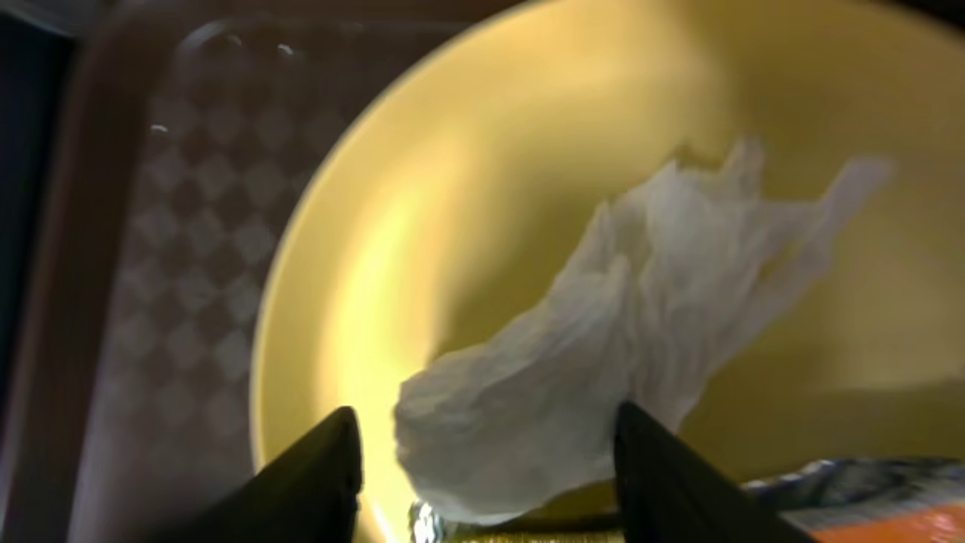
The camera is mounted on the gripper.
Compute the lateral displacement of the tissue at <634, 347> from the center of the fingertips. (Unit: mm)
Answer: Approximately 35 millimeters to the right.
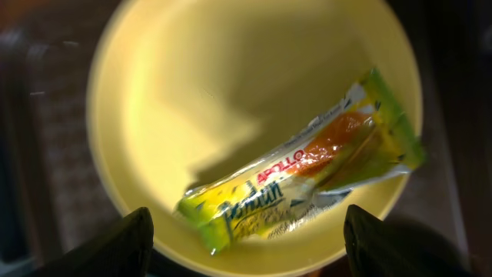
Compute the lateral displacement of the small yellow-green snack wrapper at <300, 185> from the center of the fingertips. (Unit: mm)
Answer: Approximately 32 millimeters to the right.
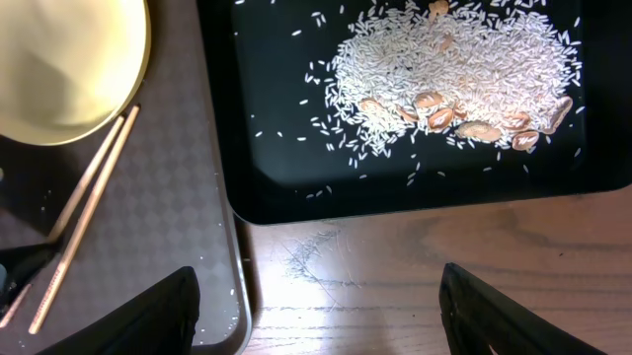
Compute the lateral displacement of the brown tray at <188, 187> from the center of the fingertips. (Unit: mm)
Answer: Approximately 106 millimeters to the left.
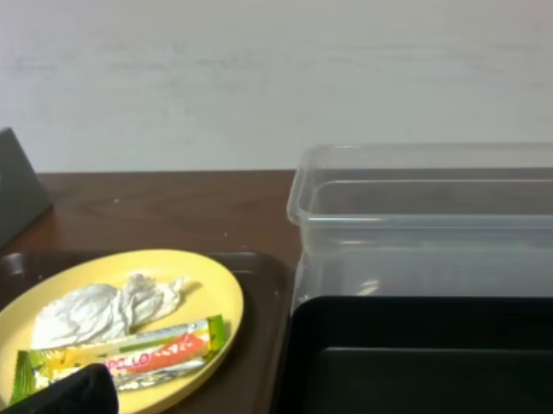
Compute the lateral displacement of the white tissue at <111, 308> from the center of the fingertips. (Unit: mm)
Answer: Approximately 160 millimeters to the left.
